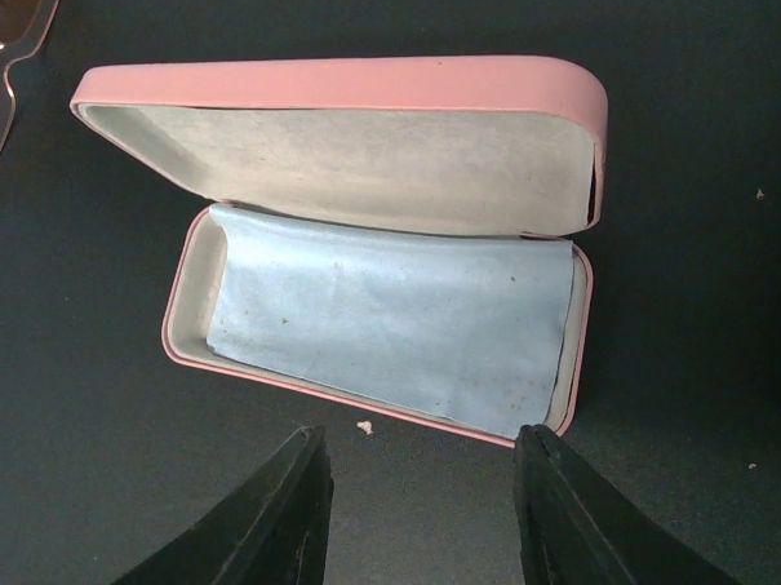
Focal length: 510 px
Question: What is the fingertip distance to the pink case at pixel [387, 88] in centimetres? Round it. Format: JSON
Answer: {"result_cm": 8}

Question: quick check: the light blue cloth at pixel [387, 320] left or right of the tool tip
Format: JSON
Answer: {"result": "left"}

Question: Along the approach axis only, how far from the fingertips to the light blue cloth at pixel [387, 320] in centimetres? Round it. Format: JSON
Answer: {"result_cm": 9}

